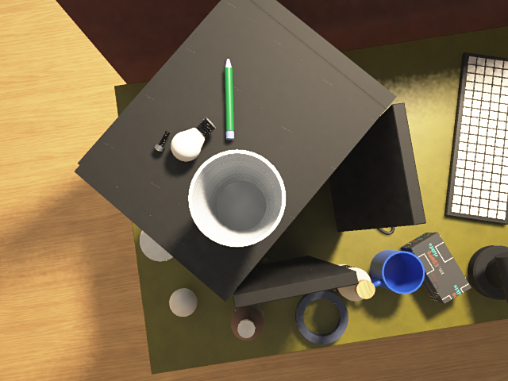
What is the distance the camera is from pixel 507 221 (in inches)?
41.14

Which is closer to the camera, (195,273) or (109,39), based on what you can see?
(195,273)

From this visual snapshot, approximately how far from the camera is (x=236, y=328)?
894 millimetres

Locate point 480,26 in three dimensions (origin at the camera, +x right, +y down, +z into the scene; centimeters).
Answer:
(57.1, -41.3, 125.9)

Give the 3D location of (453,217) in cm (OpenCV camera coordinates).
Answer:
(42.2, 5.6, 105.6)

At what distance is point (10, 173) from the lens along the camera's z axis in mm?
1763

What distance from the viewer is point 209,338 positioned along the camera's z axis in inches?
41.00

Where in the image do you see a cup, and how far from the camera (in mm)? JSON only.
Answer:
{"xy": [236, 198], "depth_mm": 537}

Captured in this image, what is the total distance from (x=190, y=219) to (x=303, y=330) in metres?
0.57

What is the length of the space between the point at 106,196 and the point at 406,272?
71.5 cm

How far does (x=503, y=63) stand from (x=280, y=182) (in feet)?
2.84

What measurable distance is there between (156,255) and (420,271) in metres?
0.53

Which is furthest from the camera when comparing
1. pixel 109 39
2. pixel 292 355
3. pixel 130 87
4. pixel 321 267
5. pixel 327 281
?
pixel 292 355

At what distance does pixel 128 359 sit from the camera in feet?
5.57

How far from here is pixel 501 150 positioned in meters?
1.06

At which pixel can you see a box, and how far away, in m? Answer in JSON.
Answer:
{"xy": [438, 267], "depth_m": 0.976}

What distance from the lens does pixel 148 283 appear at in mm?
1054

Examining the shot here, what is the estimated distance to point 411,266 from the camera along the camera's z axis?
1.01 m

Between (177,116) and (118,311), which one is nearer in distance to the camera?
(177,116)
